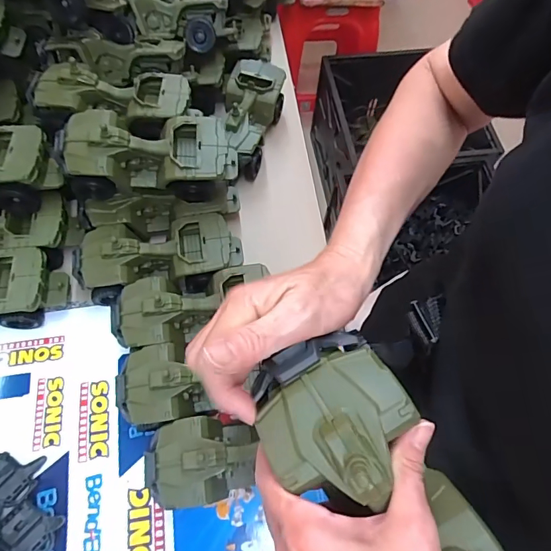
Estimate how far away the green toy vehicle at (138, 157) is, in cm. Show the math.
Endpoints: (62, 148), (238, 158)
Real size ≈ 20.4 cm
Size in the image = √((238 − 62)² + (158 − 148)²) = 176 px
Focal length ≈ 420 px
Depth = focal length × real size ÷ size in the image = 420 × 20.4 ÷ 176 = 48.7 cm
